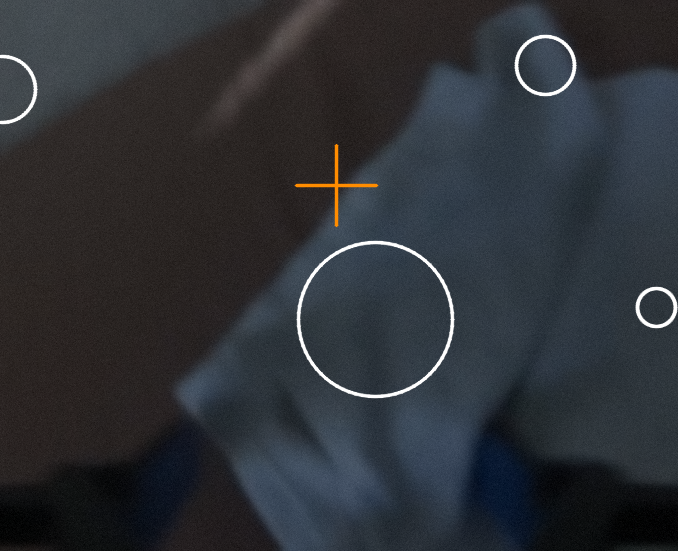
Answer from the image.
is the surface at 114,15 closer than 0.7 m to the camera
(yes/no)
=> yes
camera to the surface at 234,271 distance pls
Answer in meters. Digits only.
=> 0.228
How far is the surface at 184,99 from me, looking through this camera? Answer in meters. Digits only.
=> 0.310
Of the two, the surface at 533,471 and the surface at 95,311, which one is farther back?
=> surface at 95,311
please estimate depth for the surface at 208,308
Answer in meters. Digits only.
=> 0.222
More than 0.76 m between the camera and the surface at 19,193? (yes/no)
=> no
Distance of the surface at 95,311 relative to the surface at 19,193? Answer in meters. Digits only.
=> 0.124
